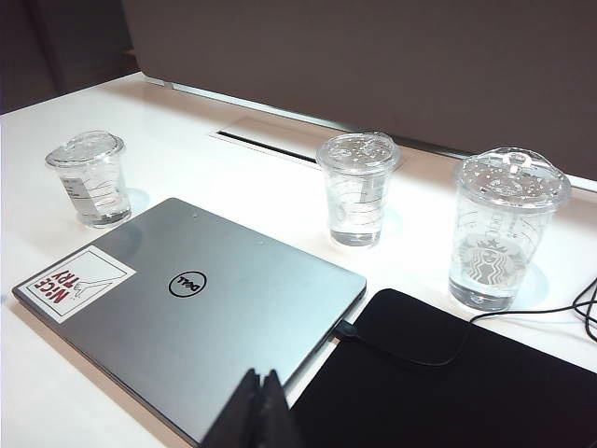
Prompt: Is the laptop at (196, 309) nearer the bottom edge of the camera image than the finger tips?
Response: No

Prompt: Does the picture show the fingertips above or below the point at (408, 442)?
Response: Above

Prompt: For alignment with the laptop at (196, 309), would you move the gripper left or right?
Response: Left

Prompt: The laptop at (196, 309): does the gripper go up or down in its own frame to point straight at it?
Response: Down

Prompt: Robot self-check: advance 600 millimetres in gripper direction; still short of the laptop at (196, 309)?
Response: No

